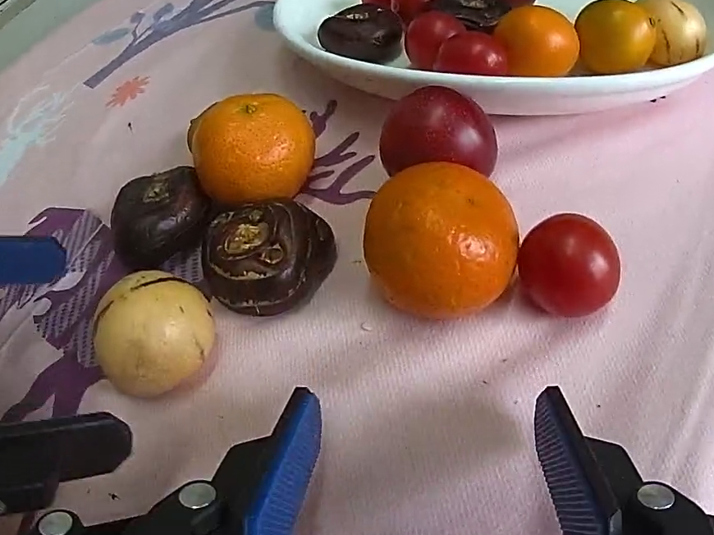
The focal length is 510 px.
the cherry tomato at (570,269) est. width: 2.9 centimetres
camera range to the cherry tomato at (570,269): 13.4 centimetres
